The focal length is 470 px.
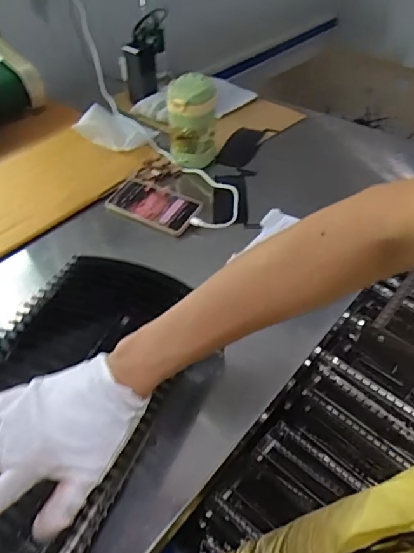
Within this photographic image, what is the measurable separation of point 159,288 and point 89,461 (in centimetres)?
20.0

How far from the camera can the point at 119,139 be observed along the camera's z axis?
952 mm

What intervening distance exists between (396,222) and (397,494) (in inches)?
8.74

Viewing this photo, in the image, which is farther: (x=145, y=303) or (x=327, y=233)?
(x=145, y=303)

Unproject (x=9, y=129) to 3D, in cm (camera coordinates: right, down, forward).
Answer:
(-43.3, -32.1, 105.6)

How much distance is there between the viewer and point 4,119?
104.0cm

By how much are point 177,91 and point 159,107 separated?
0.708 feet

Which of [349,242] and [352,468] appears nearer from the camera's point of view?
[349,242]

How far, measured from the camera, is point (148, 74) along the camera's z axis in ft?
3.506

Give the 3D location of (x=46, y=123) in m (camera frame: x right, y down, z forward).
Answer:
(-0.356, -0.340, 1.069)

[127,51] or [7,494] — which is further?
[127,51]

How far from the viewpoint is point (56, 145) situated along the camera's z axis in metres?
0.938

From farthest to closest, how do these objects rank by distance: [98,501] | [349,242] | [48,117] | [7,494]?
[48,117] > [98,501] > [7,494] > [349,242]

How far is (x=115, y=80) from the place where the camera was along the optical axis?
1.215 metres

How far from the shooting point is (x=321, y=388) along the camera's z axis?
0.754m

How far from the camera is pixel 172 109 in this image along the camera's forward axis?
0.847m

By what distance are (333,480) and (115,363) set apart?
0.611 m

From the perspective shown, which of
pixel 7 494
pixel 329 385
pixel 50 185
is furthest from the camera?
pixel 50 185

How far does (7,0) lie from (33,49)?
0.365ft

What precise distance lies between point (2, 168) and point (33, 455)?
26.40 inches

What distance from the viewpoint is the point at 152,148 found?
37.95 inches

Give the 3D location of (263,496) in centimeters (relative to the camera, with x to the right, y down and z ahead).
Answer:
(9.8, 38.5, 81.8)

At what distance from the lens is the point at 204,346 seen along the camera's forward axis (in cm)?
34.6
